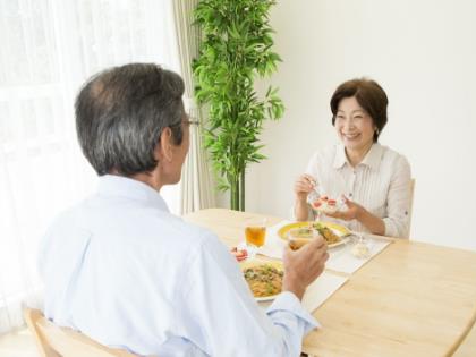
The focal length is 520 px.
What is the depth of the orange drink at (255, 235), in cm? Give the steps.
Edge pixels: (244, 234), (266, 234)
Physical size ≈ 7.4 cm
Size in the image = 266 − 244 = 22 px
Depth = focal length × physical size ÷ size in the image = 520 × 7.4 ÷ 22 = 174.9 cm
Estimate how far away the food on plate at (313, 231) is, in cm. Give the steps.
Edge pixels: (287, 244), (338, 236)
Physical size ≈ 18.5 cm
Size in the image = √((338 − 287)² + (244 − 236)²) = 52 px
Depth = focal length × physical size ÷ size in the image = 520 × 18.5 ÷ 52 = 185.0 cm
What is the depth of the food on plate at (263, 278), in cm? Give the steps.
Edge pixels: (243, 276), (283, 276)
Physical size ≈ 11.3 cm
Size in the image = 283 − 243 = 40 px
Depth = focal length × physical size ÷ size in the image = 520 × 11.3 ÷ 40 = 146.9 cm
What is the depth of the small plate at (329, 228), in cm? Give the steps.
Edge pixels: (279, 228), (347, 236)
Physical size ≈ 25.7 cm
Size in the image = √((347 − 279)² + (236 − 228)²) = 68 px
Depth = focal length × physical size ÷ size in the image = 520 × 25.7 ÷ 68 = 196.5 cm
